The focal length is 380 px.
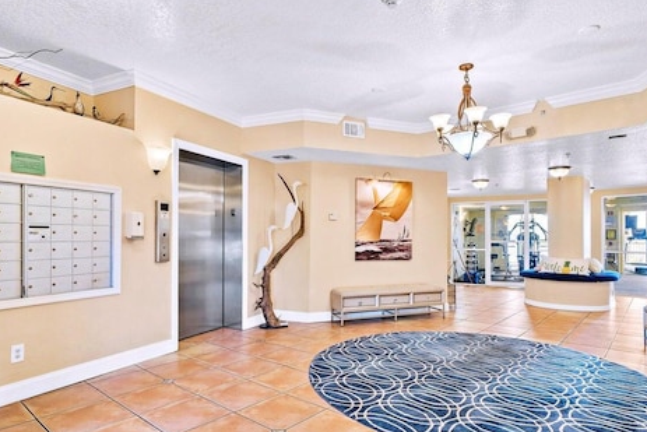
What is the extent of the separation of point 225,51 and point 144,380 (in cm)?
315

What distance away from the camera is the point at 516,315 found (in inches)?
256

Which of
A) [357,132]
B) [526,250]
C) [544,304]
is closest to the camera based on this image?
[357,132]

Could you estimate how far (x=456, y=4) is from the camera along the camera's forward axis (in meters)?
2.92

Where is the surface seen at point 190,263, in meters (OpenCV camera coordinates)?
(-1.72, 0.64, 5.01)

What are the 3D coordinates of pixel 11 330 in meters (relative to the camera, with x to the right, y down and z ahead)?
(-2.54, 0.95, 3.13)

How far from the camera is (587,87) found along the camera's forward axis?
4350 mm

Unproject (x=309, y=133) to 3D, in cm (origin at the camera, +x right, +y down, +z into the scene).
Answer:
(-18, -108, 526)

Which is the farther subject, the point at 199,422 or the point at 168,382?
the point at 168,382

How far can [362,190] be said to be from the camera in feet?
20.7

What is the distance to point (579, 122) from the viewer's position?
4.54m

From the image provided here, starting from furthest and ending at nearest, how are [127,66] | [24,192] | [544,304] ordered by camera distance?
[544,304]
[127,66]
[24,192]

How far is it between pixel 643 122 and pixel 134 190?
5.41 m

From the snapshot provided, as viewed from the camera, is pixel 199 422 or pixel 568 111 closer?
pixel 199 422

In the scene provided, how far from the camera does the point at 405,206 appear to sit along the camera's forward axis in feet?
21.6

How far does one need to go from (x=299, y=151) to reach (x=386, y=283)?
259cm

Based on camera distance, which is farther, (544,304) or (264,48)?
(544,304)

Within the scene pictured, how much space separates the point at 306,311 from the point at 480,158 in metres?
3.50

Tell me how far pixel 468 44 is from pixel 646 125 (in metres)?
2.38

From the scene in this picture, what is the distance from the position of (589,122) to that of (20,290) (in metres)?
5.98

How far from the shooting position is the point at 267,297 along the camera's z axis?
559cm

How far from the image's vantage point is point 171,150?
438 cm

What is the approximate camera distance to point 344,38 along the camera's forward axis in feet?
11.3
